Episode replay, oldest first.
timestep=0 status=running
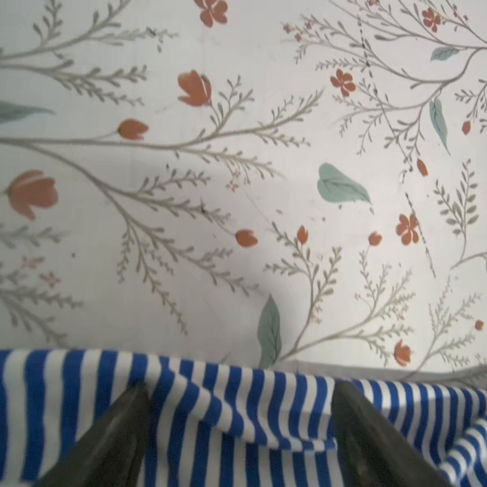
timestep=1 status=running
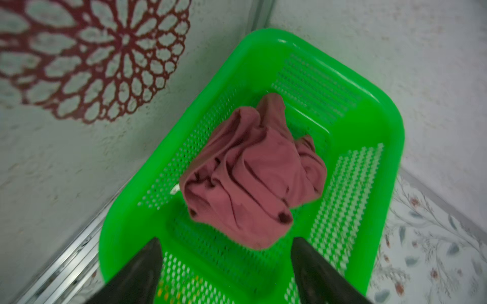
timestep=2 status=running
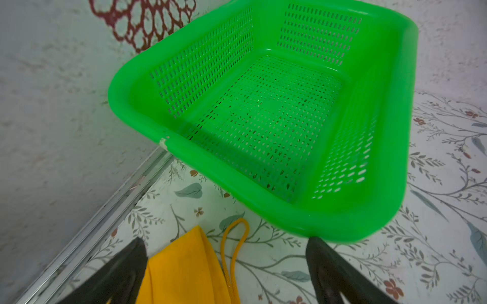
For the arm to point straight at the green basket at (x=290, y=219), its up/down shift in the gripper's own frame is 1.1 cm up.
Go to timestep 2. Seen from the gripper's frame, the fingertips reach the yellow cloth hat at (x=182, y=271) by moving 4.1 cm to the left, 7.0 cm down and 2.9 cm forward.
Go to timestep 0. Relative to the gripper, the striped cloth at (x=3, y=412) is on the left.
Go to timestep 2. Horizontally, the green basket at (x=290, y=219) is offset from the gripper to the right.
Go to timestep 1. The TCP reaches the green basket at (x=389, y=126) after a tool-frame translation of 23.1 cm to the right, 0.8 cm up and 16.7 cm forward.
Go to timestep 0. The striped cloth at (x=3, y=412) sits 8.4 cm from the camera.
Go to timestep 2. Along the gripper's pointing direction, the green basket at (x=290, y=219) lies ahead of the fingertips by 0.9 cm.
